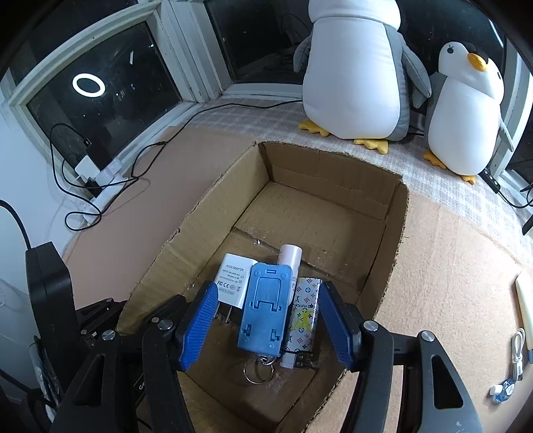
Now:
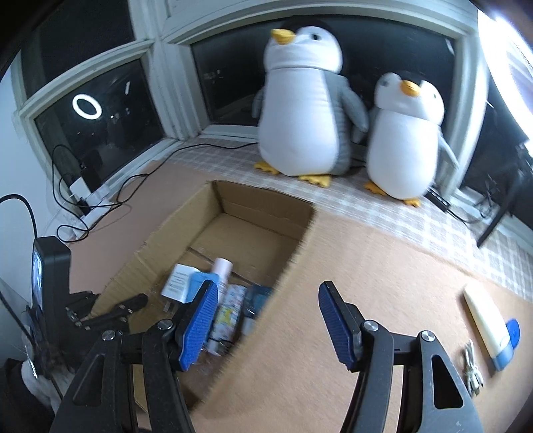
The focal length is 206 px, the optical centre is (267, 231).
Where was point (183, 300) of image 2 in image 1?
[241, 304]
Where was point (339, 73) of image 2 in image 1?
[398, 30]
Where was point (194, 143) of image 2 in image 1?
[216, 104]
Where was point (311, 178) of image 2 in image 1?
[368, 142]
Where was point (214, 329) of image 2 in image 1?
[289, 338]
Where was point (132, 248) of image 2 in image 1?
[156, 231]
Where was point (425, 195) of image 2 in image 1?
[479, 173]
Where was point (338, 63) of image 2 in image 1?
[398, 20]
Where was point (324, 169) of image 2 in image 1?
[385, 133]
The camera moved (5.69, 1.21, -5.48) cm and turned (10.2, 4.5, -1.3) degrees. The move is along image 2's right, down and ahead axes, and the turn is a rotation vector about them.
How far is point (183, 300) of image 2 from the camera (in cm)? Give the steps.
Match in image 1: (241, 304)
Lens distortion: too large to triangulate
Estimated depth ≈ 20.8 cm
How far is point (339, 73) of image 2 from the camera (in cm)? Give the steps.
Match in image 1: (398, 30)
Lens distortion: too large to triangulate
Estimated depth ≈ 24.0 cm
